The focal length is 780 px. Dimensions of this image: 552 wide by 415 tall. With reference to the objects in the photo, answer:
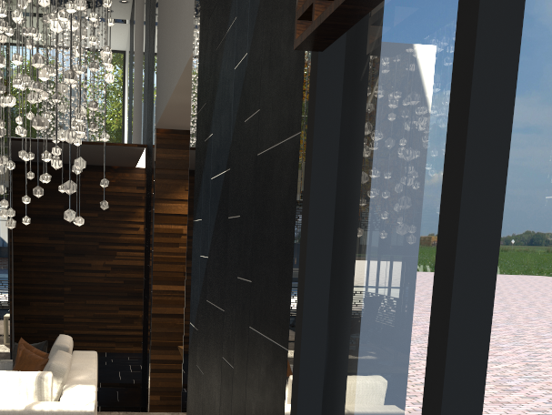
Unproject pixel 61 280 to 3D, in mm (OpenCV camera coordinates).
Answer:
(-3236, 1067, 11702)

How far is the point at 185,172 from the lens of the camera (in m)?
7.86

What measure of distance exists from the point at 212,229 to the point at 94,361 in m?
3.48

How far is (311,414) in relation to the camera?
1.71m

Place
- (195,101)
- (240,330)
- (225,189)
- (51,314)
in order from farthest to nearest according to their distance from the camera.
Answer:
(51,314) > (195,101) > (225,189) > (240,330)

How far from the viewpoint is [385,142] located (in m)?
1.46

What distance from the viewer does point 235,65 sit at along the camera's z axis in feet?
10.4

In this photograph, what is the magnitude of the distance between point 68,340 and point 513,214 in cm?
620

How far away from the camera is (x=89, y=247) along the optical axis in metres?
11.8

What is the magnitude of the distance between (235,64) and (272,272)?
3.73 feet

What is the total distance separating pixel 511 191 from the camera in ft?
3.30

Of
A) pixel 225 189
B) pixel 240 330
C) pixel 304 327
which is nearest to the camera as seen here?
pixel 304 327

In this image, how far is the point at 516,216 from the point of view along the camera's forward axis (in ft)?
3.24

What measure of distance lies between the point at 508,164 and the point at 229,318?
2100 mm

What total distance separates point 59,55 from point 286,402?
25.1 feet

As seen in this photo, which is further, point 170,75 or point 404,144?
point 170,75

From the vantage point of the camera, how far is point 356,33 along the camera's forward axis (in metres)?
1.67

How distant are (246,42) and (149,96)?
6.11 metres

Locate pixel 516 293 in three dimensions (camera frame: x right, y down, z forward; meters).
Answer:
(0.29, 0.10, 0.96)

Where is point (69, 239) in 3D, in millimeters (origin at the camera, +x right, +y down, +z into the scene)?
(-3087, 459, 11733)

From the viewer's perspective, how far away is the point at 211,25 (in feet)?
12.9

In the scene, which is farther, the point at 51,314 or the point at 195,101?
the point at 51,314

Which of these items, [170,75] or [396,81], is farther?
[170,75]
